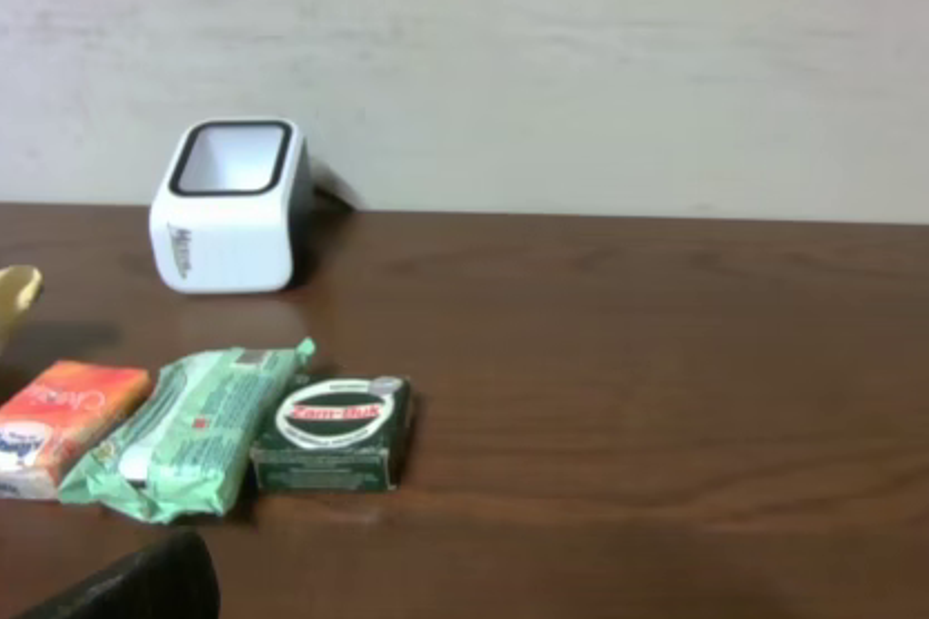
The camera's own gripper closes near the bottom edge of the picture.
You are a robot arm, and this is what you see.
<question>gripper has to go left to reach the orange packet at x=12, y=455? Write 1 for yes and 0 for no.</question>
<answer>1</answer>
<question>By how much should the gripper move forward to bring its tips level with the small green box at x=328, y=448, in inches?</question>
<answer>7.8 inches from the fingertips.</answer>
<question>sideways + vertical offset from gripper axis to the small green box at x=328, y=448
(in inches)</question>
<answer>The gripper should go 4.3 inches to the left and 4.4 inches down.</answer>
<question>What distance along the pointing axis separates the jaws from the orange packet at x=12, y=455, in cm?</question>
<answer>18.5 centimeters.</answer>
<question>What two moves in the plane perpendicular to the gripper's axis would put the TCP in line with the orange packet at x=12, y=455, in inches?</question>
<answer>In the gripper's own frame, pointing the fingers straight at the orange packet at x=12, y=455 calls for a shift of 9.6 inches to the left and 4.3 inches down.</answer>
